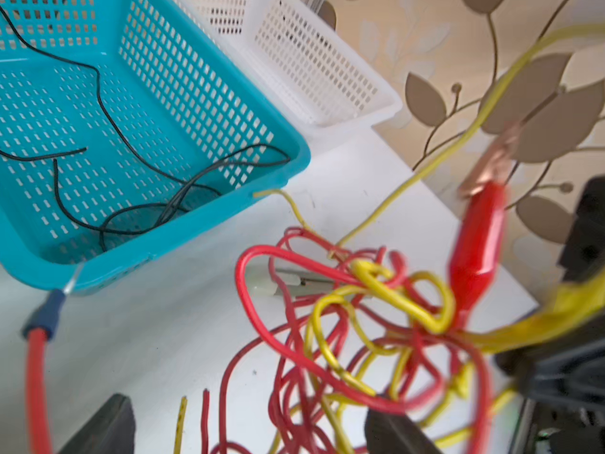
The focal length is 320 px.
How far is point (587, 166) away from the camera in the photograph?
56.7 centimetres

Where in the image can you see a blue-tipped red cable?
[39, 327]

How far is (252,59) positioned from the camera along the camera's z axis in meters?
0.579

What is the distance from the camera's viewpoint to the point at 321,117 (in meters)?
0.570

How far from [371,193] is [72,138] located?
1.380ft

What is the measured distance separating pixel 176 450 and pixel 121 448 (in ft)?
0.566

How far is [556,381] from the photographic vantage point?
107 millimetres

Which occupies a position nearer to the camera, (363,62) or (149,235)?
(149,235)

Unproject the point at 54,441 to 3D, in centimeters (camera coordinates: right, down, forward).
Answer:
(-16.1, 13.1, 18.2)

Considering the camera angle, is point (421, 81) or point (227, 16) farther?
point (421, 81)

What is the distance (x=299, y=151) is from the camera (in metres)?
0.311

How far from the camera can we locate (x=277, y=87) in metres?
0.570

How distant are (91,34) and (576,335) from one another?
1.655ft

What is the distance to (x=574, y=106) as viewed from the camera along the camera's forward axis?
553 mm

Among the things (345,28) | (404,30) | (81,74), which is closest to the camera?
(81,74)

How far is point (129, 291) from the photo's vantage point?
256mm

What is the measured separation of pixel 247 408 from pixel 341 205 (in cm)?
29.5

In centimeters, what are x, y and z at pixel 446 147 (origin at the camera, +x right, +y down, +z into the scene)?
(27.0, -14.4, 67.3)
